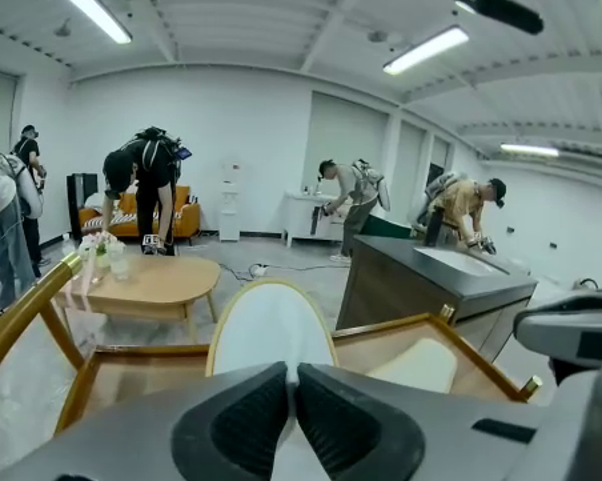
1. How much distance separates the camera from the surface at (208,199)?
Seen from the camera, the surface at (208,199) lies at a depth of 2.94 meters.
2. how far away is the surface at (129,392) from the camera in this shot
In this image, the depth of the surface at (129,392) is roughly 0.15 meters.
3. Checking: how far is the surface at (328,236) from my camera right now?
From the viewpoint of this photo, the surface at (328,236) is 3.16 meters away.
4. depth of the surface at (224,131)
The range from the camera to the surface at (224,131) is 2.74 meters.
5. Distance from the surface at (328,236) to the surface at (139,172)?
The vector from the surface at (139,172) to the surface at (328,236) has a length of 2.58 meters.
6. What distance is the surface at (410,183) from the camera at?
Measured from the camera, the surface at (410,183) is 3.96 meters away.
